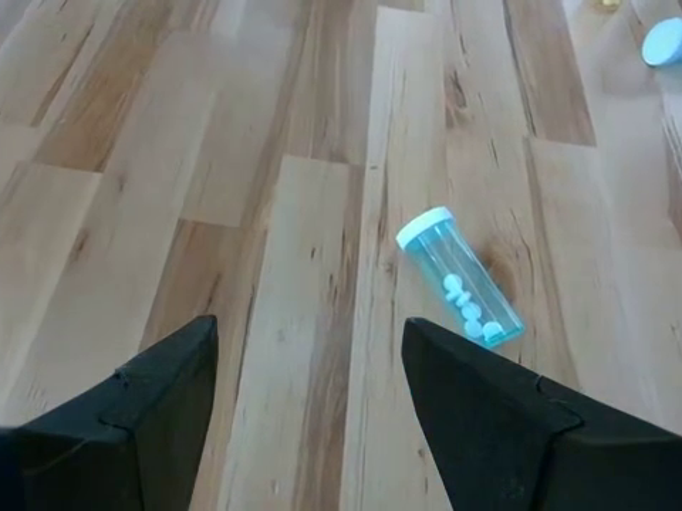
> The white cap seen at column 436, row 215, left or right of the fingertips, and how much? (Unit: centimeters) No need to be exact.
6 to the right
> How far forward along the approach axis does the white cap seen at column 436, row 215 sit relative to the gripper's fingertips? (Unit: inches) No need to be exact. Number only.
4
